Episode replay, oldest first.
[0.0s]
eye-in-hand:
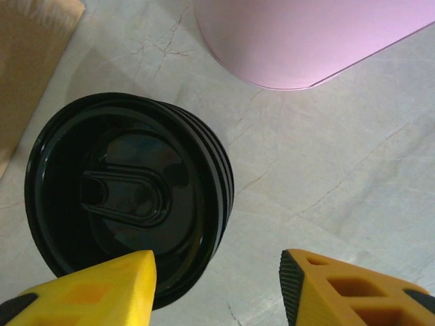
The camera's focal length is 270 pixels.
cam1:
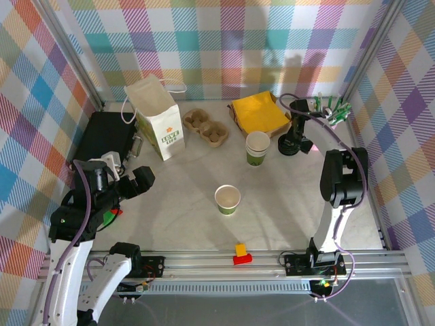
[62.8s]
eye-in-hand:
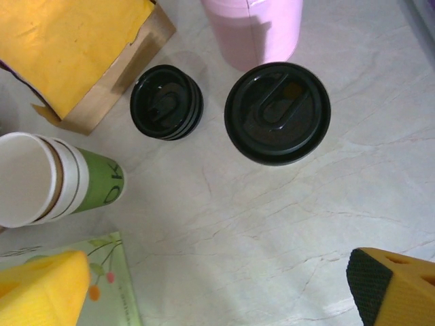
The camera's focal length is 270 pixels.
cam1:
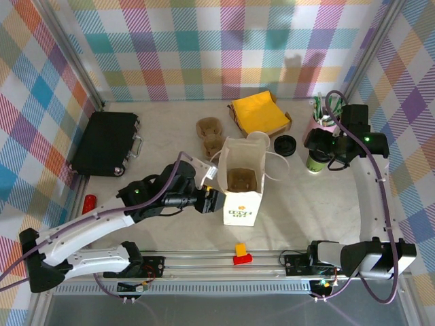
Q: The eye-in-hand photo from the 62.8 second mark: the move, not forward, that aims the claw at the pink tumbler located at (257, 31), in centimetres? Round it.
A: right 4 centimetres and up 7 centimetres
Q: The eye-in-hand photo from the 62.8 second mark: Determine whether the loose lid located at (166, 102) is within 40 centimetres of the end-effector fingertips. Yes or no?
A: yes
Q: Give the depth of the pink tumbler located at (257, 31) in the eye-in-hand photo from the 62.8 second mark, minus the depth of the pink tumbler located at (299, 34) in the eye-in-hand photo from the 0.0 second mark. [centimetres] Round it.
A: 17 centimetres
